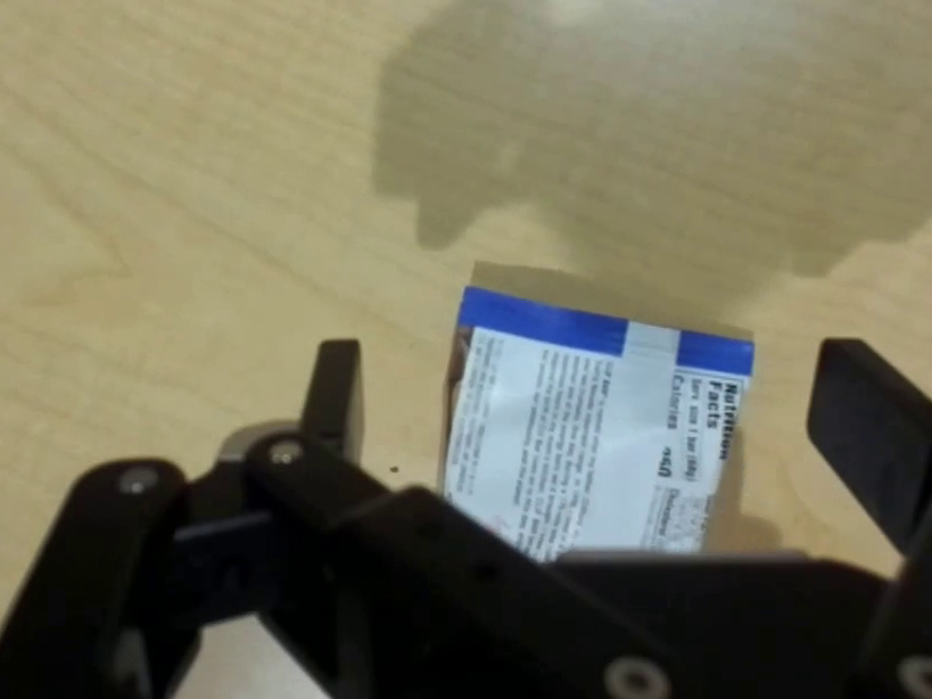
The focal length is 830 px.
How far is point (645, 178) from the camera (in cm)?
21.1
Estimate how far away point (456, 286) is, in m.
0.217
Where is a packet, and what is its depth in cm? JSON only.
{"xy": [596, 437], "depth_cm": 20.9}
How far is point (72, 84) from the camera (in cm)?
22.7
